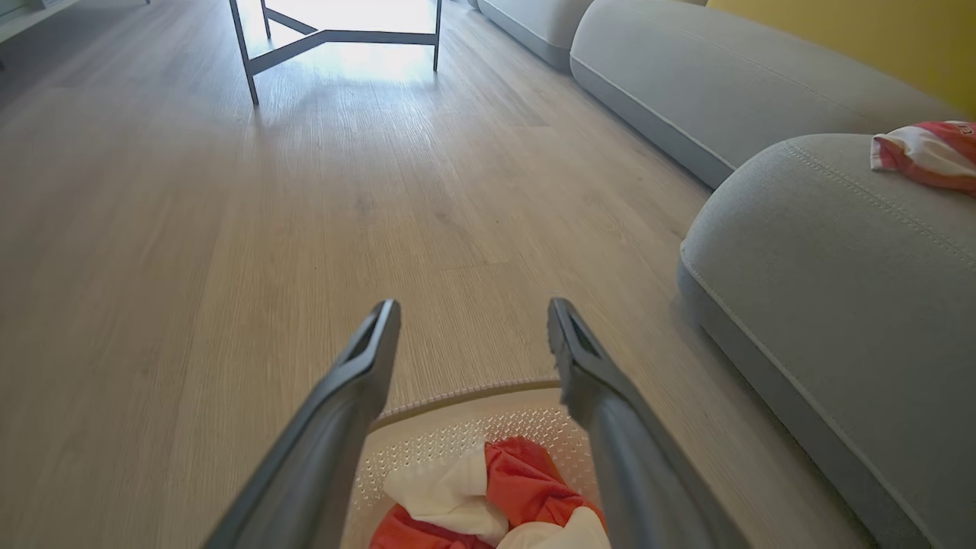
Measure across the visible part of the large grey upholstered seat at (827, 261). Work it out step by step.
Real size ≈ 43.6 cm
Edge pixels: (827, 135), (827, 476)
Size in pixels = 476 − 135 = 341 px
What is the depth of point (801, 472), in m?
0.494
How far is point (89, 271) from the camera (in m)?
0.568
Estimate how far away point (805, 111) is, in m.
0.767
